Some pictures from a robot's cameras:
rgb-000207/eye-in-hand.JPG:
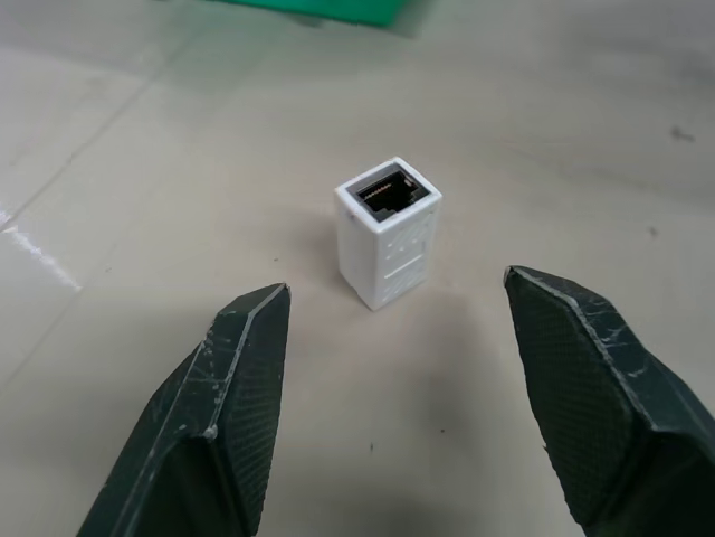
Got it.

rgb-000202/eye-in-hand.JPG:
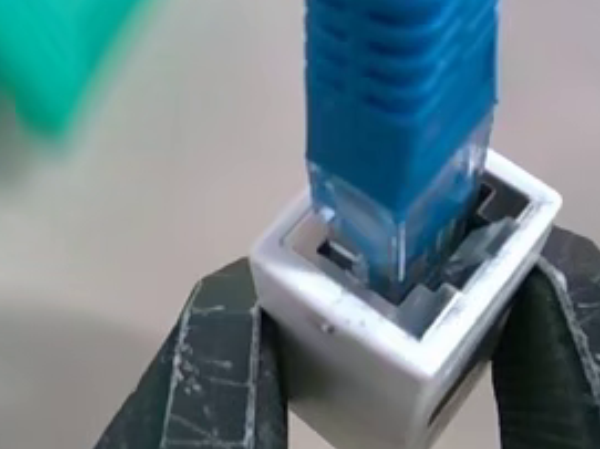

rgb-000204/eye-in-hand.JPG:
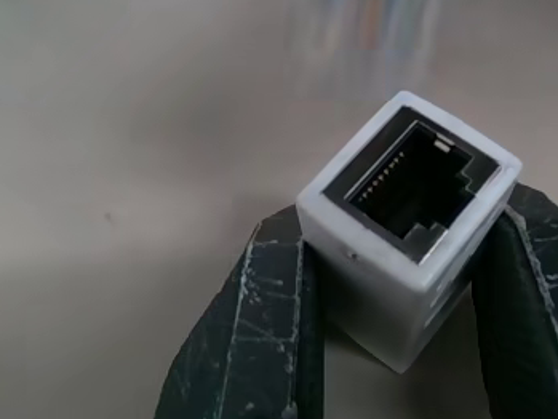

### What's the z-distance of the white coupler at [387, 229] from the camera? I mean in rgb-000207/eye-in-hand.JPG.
9.7 centimeters

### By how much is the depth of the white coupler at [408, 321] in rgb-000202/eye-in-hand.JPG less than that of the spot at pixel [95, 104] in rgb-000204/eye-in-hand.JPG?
4.8 centimeters

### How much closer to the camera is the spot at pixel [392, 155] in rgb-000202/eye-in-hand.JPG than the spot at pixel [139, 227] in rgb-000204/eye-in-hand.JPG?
4.2 centimeters

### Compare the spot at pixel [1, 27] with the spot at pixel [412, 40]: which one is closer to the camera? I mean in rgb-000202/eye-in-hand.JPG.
the spot at pixel [412, 40]

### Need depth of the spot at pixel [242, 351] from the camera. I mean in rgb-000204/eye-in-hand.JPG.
6.8 centimeters

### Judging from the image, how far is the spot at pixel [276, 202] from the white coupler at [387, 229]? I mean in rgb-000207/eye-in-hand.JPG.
5.7 centimeters

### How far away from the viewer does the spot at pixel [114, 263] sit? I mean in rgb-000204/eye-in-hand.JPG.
10.1 centimeters

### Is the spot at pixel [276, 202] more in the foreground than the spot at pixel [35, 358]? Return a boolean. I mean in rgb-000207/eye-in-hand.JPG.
false

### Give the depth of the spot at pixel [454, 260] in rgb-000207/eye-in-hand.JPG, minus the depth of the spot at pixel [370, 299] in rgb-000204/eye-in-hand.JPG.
4.2 centimeters

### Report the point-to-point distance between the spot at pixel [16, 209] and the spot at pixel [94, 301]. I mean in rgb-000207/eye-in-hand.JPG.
5.6 centimeters

